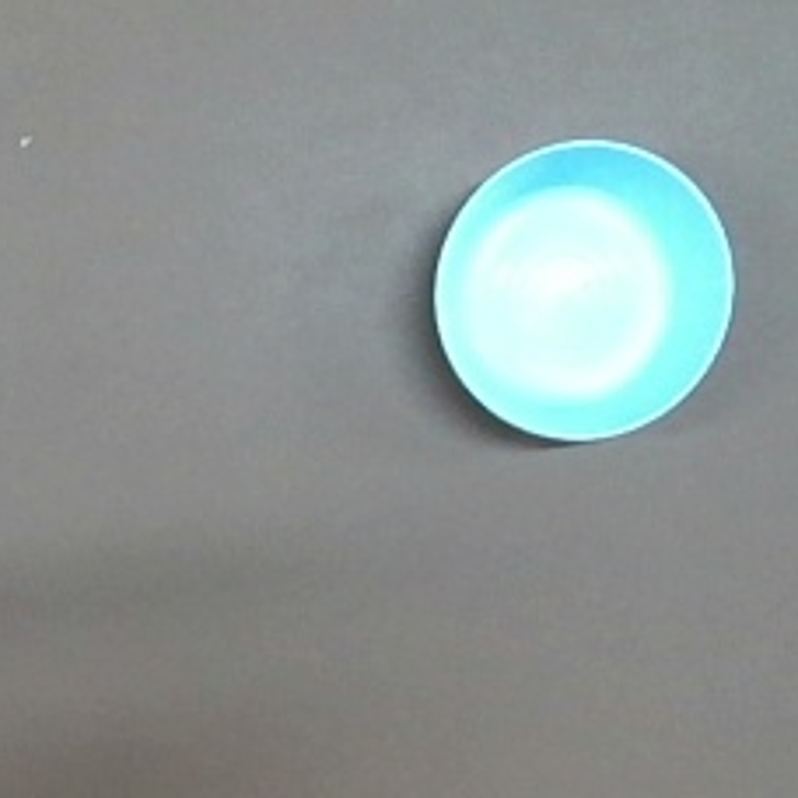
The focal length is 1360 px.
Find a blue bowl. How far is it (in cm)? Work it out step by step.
Location: (589, 260)
Opposite edges: (477, 397), (690, 184)
Apparent size = √((690 − 477)² + (397 − 184)²) = 301 px
Real size ≈ 12.0 cm
Depth = focal length × real size ÷ apparent size = 1360 × 12.0 ÷ 301 = 54.2 cm
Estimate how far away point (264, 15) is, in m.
0.58
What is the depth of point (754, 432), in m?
0.59
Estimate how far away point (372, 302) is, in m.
0.59
